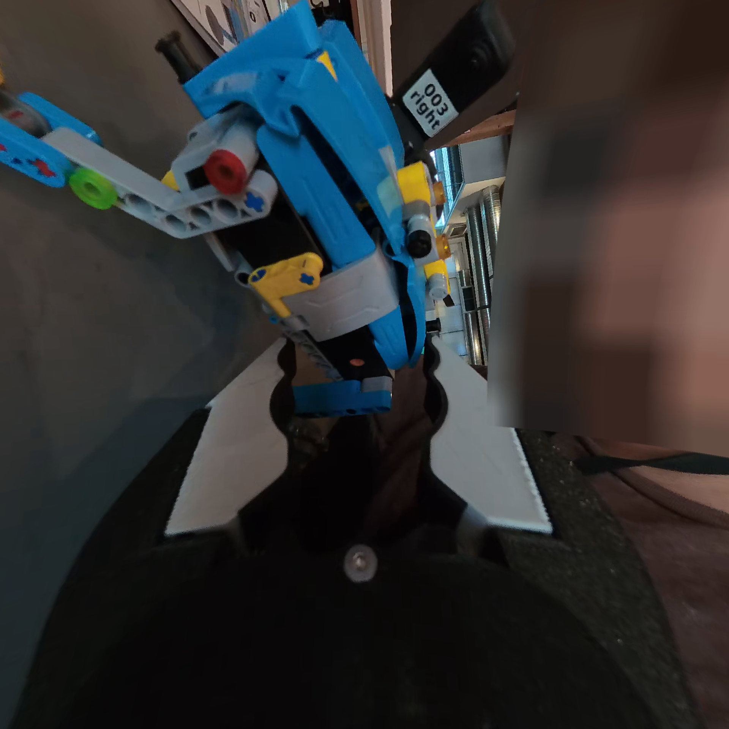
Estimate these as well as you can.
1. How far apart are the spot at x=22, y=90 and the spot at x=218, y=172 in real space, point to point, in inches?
2.8in
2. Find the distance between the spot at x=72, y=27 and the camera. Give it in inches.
3.9in
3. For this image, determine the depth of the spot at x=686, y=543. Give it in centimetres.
24.5cm
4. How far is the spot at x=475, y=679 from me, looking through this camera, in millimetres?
40mm
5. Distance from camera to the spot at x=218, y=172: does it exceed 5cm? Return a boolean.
True
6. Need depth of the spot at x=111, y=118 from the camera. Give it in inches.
4.3in
